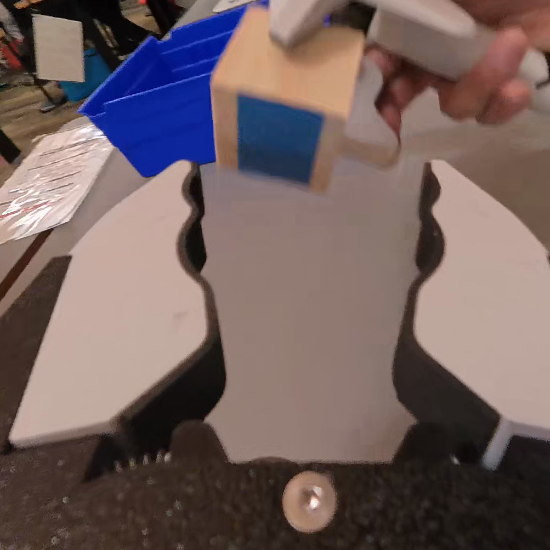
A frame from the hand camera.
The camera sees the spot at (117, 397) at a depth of 7 cm.
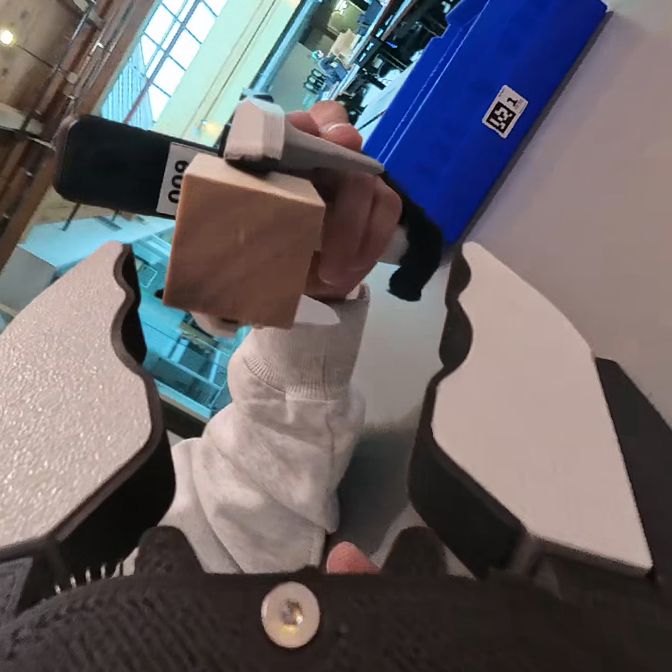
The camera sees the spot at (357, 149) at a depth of 20 cm.
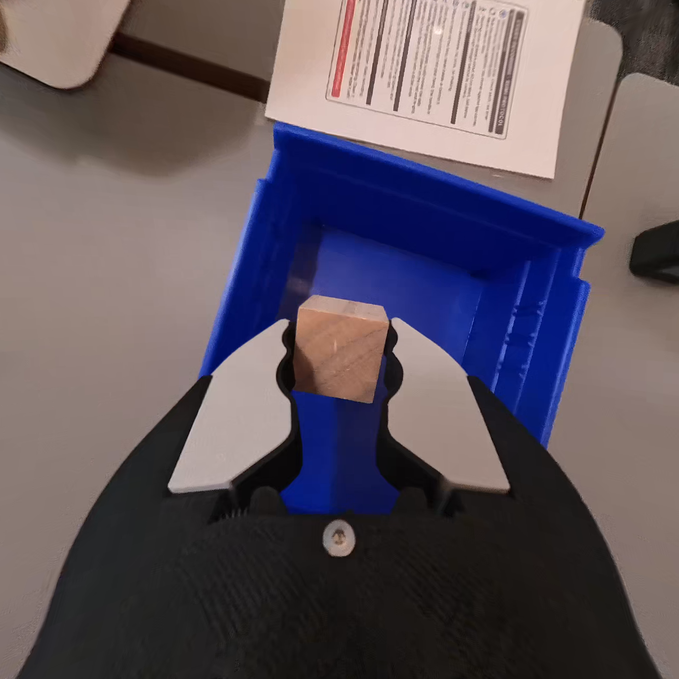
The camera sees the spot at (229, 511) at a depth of 6 cm.
